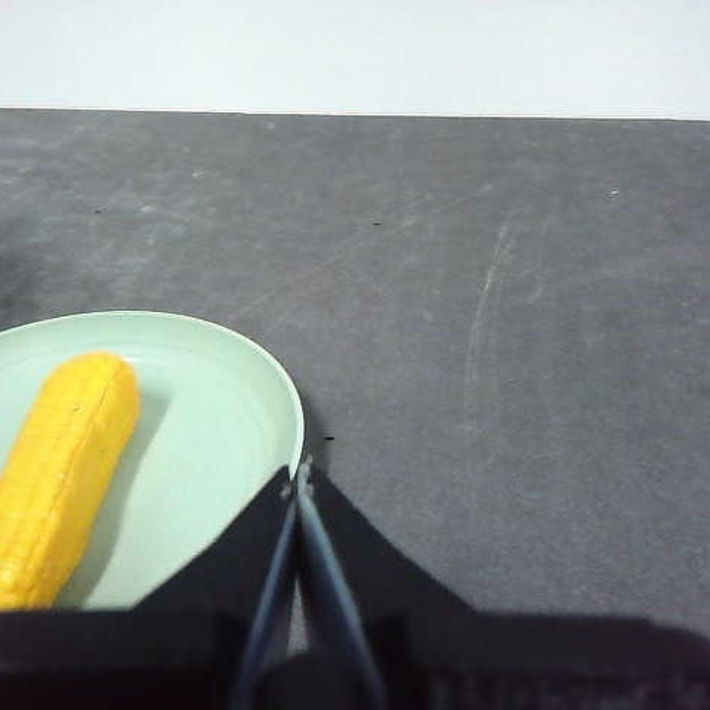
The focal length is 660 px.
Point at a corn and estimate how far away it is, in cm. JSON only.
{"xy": [31, 533], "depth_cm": 22.9}
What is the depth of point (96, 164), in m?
0.64
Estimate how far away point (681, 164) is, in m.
0.59
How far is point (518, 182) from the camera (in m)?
0.57
